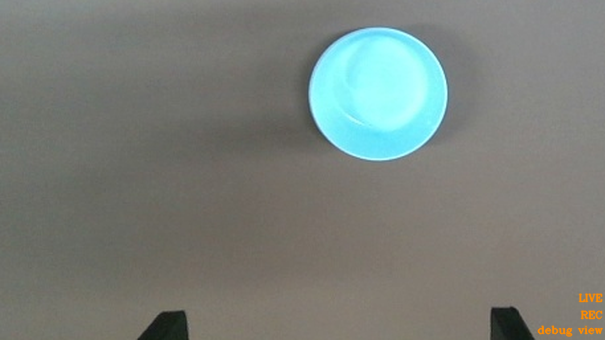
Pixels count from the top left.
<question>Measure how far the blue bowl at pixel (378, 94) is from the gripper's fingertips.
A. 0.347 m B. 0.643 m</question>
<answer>A</answer>
